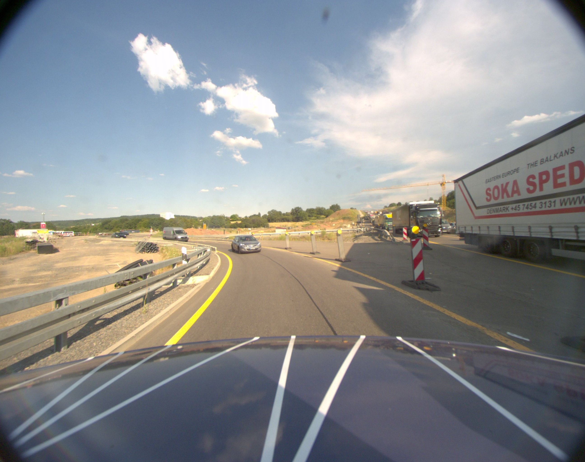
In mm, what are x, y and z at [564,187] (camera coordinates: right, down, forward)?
(7349, -1233, 5572)

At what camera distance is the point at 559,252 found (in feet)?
21.0

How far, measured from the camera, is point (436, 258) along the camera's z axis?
9828mm

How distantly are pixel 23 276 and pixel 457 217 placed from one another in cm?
2854

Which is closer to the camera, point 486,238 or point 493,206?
point 493,206

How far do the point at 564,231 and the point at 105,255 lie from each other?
108 ft

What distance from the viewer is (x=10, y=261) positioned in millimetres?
19251

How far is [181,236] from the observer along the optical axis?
34453mm

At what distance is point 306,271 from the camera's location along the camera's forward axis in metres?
8.63

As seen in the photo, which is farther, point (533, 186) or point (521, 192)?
point (521, 192)

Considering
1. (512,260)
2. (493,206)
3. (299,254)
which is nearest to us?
(512,260)

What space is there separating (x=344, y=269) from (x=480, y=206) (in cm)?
734

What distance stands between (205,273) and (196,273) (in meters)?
0.42

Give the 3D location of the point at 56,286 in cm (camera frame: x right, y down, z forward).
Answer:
(-1342, 301, 1160)

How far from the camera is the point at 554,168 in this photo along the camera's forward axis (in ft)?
19.2

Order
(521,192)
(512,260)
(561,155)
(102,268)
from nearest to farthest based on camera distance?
(561,155) < (521,192) < (512,260) < (102,268)

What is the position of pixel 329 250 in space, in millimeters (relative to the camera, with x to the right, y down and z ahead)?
(2780, 1326, 15774)

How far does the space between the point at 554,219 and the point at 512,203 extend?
1881mm

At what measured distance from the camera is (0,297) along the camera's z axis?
9638mm

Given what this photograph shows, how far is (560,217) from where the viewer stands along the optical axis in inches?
225

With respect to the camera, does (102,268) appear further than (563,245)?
Yes

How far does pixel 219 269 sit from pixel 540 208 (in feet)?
40.6

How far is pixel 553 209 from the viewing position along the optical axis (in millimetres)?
5902
